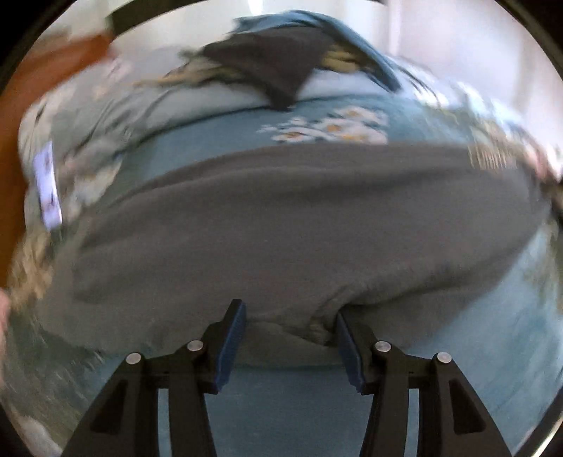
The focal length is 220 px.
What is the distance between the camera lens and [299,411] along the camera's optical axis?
4.24 inches

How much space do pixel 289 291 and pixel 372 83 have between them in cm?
47.9

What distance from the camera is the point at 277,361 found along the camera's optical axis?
0.119 meters

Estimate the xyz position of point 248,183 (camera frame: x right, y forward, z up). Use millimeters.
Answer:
(-28, 162, 49)

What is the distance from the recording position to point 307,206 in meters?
0.161

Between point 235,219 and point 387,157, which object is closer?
point 235,219

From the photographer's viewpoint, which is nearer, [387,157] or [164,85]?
[387,157]

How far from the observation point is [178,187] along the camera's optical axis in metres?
0.163

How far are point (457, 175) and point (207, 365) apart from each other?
11.16 inches

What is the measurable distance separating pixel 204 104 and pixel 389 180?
345 mm

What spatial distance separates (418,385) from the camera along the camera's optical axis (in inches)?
2.37

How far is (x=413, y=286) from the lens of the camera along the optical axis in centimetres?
12.5

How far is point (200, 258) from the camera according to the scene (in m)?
0.146

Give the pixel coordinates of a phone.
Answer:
(48, 186)

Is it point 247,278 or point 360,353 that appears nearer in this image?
point 360,353

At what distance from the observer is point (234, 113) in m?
0.346

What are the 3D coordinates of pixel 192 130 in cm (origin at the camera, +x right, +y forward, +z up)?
(-16.9, 32.7, 21.3)

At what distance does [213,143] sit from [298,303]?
27.8 cm
